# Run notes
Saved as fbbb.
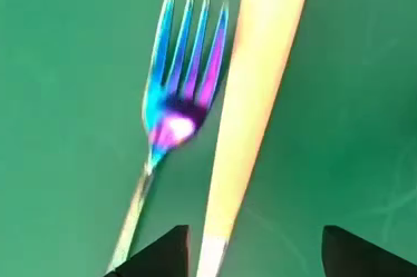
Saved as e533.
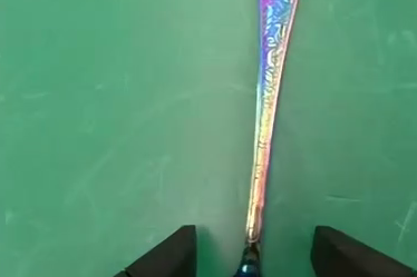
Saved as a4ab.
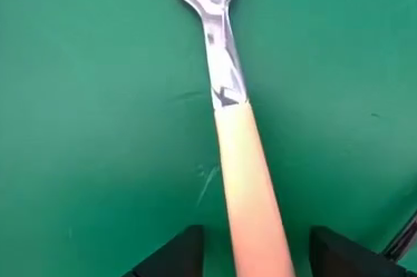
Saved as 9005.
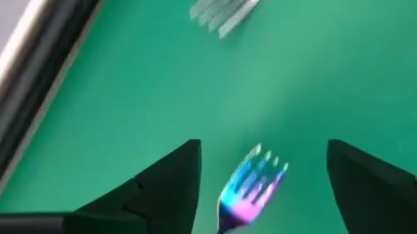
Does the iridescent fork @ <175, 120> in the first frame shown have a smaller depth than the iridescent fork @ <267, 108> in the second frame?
no
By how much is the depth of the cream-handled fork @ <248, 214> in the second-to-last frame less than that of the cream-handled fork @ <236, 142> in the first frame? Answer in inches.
1.3 inches
